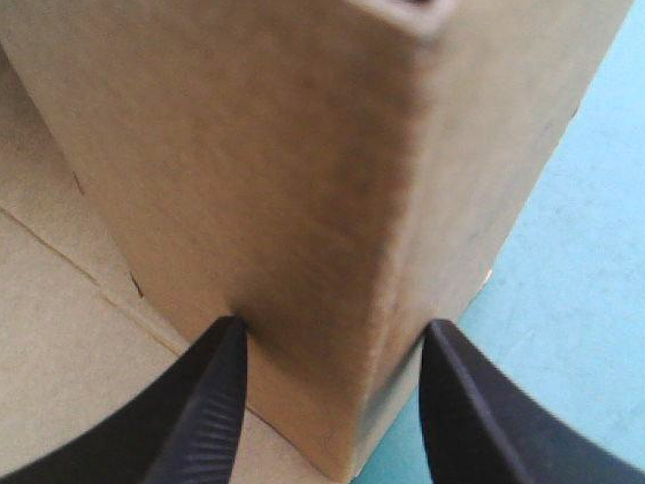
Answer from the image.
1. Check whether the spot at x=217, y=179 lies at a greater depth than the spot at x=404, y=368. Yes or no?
no
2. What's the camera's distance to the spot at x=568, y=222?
24 cm
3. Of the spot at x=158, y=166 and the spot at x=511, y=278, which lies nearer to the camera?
the spot at x=158, y=166
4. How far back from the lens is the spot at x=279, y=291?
10 cm
